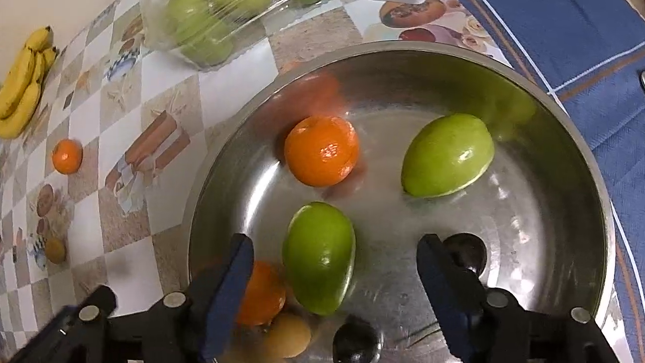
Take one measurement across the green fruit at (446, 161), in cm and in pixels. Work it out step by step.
True span ≈ 3.5 cm
Edges: (428, 123), (460, 189)
Span in pixels = √((460 - 428)² + (189 - 123)²) = 73 px
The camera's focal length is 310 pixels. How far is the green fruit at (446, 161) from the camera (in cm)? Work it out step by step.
Distance from the camera = focal length · true span / span in pixels = 310 · 3.5 / 73 = 14.9 cm
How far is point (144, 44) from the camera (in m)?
0.266
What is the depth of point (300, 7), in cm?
21.9
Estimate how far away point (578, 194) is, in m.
0.124
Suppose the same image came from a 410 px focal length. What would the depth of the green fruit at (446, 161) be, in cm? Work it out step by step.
Distance from the camera = focal length · true span / span in pixels = 410 · 3.5 / 73 = 19.7 cm
